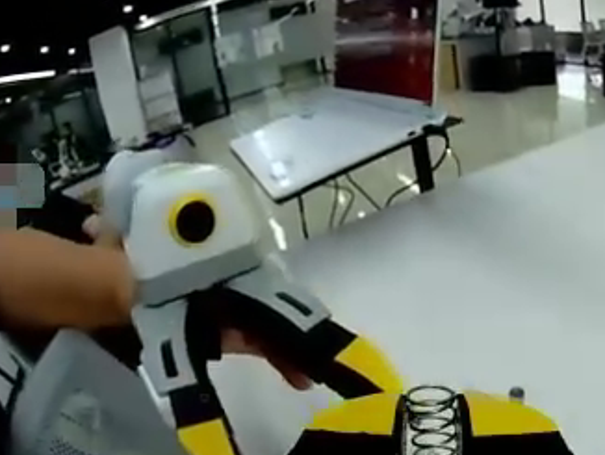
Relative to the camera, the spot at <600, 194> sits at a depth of 48.4 centimetres.
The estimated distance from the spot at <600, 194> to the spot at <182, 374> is 61.5 centimetres.
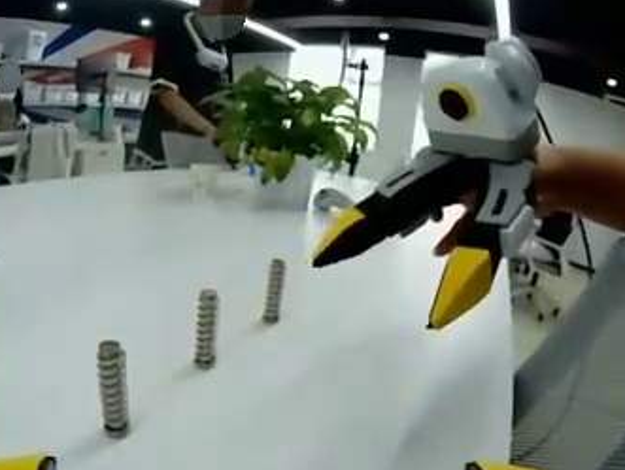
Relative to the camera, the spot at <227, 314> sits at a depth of 36.2 centimetres.
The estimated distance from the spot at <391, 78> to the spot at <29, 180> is 480.4 centimetres.
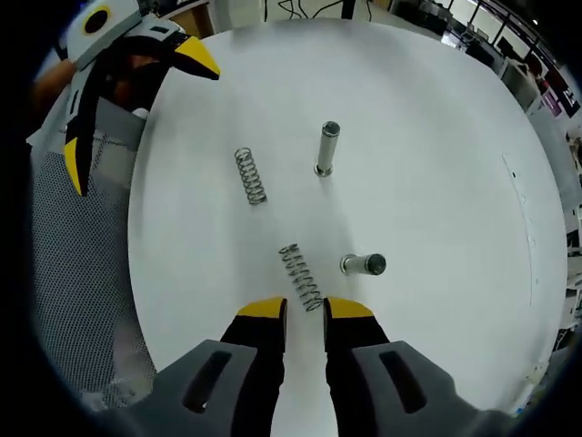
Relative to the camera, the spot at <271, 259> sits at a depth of 14.9 centimetres.
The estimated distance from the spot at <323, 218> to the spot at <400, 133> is 13.5 centimetres.
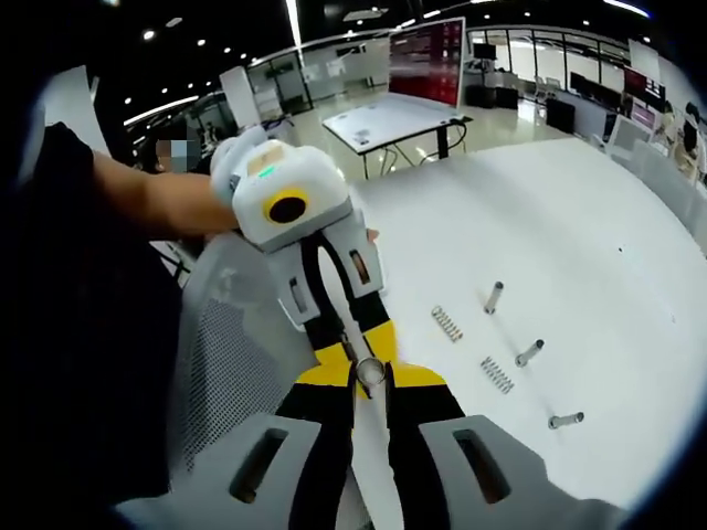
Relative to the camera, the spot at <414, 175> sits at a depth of 55.7 centimetres.
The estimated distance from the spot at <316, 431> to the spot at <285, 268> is 12.9 centimetres.
